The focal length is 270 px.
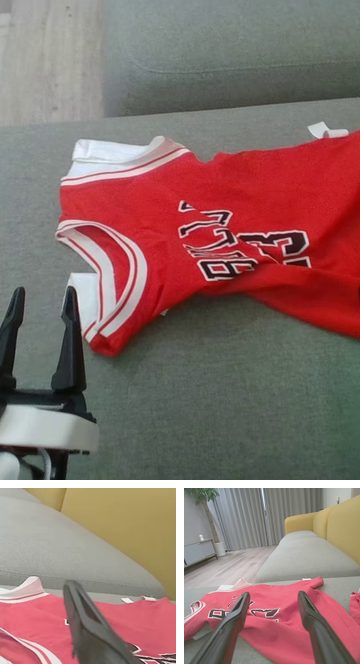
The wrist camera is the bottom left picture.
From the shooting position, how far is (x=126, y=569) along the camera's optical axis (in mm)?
830

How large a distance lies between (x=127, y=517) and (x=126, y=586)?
45.3 centimetres

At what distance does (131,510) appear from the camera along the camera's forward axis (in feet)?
3.65

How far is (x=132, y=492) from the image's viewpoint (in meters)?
1.13

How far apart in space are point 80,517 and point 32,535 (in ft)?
2.29

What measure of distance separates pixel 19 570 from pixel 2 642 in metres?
0.37

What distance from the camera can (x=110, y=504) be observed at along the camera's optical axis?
124.3 cm

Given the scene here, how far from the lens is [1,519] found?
0.94 m

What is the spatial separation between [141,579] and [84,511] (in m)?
0.75

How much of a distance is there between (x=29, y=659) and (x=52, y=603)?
132mm

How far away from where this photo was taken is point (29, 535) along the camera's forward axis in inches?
32.08

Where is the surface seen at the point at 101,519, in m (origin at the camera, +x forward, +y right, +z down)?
(1.292, 0.059, -0.262)

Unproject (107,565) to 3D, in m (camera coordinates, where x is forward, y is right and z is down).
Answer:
(0.795, 0.050, -0.031)

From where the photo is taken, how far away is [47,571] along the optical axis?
25.94 inches

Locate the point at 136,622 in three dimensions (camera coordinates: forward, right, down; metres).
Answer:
(0.405, 0.064, 0.065)

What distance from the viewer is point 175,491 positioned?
0.95 meters

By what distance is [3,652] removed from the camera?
25.8 centimetres
